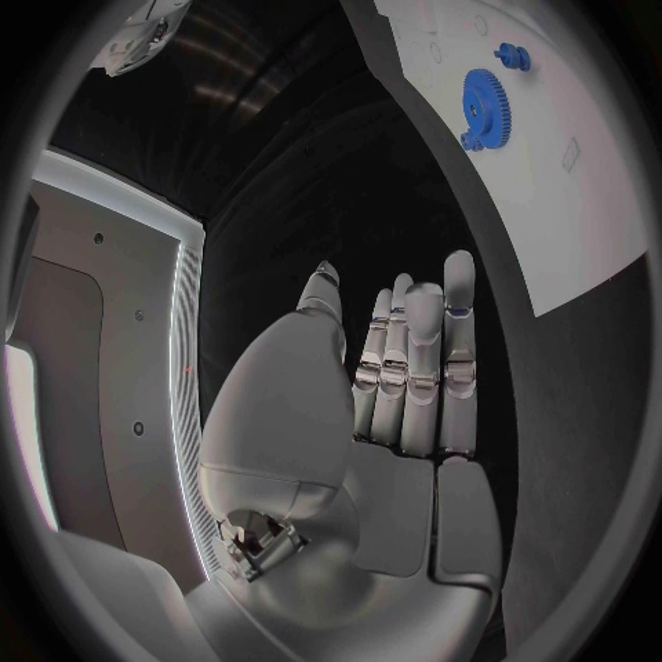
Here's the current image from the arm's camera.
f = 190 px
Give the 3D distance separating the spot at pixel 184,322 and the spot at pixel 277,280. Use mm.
972 mm
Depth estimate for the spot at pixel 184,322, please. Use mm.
Maybe 1084 mm.
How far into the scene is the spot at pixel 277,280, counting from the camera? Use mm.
I'd estimate 662 mm.
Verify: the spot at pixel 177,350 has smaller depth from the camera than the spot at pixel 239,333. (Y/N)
N
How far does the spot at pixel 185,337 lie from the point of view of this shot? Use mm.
Roughly 1082 mm.
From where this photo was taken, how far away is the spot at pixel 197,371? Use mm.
Roughly 1137 mm.
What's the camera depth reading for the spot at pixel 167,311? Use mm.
Depth: 983 mm.
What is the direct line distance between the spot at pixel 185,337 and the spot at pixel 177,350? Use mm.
Roughly 102 mm.
